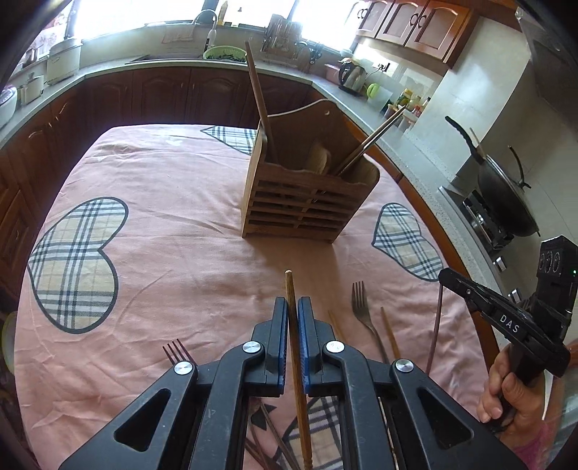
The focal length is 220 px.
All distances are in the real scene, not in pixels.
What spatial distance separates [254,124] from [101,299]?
1200mm

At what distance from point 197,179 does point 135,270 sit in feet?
0.590

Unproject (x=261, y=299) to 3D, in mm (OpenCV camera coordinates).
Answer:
(-27, 68, 247)

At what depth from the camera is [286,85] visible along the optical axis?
106.4 centimetres

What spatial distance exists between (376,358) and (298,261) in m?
0.158

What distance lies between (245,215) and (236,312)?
0.375 feet

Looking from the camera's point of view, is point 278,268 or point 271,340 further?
point 278,268

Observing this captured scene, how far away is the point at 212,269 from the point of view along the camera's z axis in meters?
0.254

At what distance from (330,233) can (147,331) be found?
0.256 meters

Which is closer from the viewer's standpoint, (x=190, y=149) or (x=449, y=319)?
(x=449, y=319)

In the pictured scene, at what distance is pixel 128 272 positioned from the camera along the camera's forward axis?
0.214 m

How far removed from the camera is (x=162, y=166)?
33.9 centimetres

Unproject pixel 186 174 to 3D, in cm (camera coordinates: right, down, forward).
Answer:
(-16.1, -10.2, 34.1)

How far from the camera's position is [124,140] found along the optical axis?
353 mm

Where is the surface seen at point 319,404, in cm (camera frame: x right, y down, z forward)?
(3.3, 16.4, 18.5)

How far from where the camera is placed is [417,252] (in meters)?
0.383

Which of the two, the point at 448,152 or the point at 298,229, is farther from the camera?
the point at 448,152

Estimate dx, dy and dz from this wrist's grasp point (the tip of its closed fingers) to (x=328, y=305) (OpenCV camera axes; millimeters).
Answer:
(51, 46, 135)

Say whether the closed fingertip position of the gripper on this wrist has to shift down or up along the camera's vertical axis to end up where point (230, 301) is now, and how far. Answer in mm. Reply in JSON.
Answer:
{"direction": "down", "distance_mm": 33}

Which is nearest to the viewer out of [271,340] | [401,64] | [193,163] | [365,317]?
[271,340]

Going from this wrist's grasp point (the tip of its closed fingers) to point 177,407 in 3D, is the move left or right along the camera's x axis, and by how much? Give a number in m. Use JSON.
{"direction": "left", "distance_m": 0.029}

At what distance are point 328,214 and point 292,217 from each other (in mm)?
45

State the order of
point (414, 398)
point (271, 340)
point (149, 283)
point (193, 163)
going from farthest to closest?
point (193, 163) > point (149, 283) > point (271, 340) > point (414, 398)

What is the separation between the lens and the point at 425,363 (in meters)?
0.239

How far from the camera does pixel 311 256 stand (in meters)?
0.308

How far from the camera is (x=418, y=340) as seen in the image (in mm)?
262

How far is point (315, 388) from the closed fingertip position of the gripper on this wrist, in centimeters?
7.0
